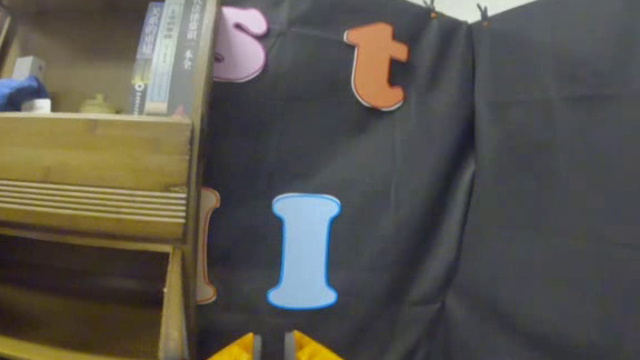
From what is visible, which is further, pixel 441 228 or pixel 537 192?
pixel 441 228

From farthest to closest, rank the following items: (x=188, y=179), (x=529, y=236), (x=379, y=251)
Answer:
(x=379, y=251)
(x=529, y=236)
(x=188, y=179)

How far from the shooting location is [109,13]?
0.627m

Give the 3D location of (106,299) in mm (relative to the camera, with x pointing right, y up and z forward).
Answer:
(-443, -288, 613)

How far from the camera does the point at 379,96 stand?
90.0 cm

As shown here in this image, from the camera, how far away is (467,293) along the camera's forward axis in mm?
874

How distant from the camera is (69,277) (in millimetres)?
605

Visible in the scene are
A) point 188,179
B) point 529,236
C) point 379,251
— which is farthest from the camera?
point 379,251

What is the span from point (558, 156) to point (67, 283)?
1.147m

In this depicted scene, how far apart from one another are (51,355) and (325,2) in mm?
1056

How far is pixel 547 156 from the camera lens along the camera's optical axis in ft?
2.362

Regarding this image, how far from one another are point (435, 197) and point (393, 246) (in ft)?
0.608

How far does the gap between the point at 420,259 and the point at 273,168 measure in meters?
0.488

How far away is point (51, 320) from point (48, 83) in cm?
55.9

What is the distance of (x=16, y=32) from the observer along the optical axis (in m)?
0.542

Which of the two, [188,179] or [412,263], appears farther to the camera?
[412,263]

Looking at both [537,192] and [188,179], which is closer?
[188,179]

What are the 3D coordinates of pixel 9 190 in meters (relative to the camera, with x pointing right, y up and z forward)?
(-0.342, -0.011, 0.285)

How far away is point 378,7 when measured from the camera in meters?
0.922

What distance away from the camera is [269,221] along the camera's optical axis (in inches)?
31.60

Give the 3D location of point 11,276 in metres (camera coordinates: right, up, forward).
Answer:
(-0.681, -0.246, 0.548)

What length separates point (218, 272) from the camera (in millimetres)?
756

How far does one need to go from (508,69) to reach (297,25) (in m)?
0.594
